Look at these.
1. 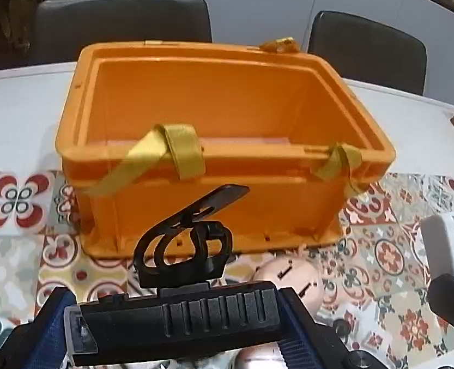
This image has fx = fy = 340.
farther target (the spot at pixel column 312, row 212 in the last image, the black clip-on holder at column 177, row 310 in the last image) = The spot at pixel column 312, row 212 in the last image
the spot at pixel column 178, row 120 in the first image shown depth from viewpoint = 41.8 cm
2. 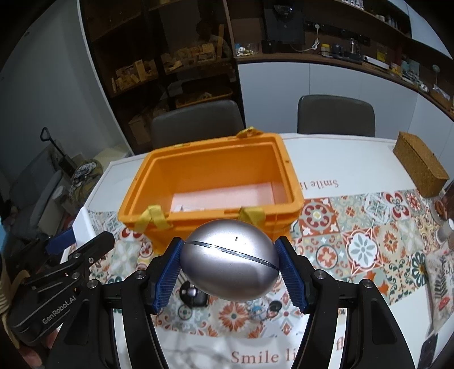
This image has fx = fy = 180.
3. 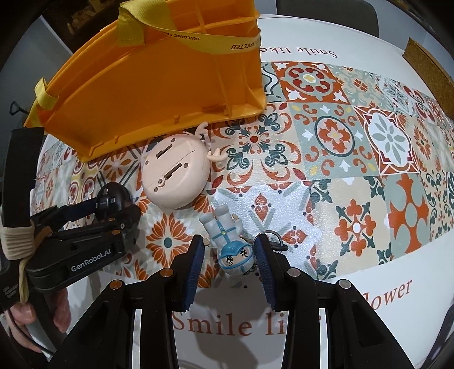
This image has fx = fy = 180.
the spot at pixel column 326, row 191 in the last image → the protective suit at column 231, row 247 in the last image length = 10.3 cm
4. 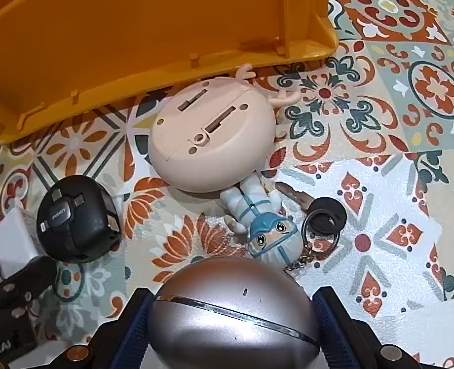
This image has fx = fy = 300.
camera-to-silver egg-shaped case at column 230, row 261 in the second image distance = 9.1 cm
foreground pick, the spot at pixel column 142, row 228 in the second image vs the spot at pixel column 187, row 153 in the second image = The spot at pixel column 142, row 228 in the second image
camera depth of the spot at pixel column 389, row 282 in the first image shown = 36.5 cm
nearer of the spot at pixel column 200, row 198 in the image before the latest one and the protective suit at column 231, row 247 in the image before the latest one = The protective suit at column 231, row 247 in the image before the latest one
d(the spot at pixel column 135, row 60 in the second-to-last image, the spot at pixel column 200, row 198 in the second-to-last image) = 13.7 cm
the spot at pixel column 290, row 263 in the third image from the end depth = 8.4 cm
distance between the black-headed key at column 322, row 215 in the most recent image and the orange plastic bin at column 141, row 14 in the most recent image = 15.2 cm
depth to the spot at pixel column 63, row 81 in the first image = 52.3 cm
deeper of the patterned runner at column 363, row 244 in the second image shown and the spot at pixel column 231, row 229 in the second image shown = The patterned runner at column 363, row 244 in the second image shown
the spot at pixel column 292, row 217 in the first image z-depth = 33.9 cm
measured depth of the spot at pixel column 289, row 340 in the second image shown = 20.6 cm
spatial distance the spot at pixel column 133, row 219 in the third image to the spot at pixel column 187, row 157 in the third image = 8.6 cm
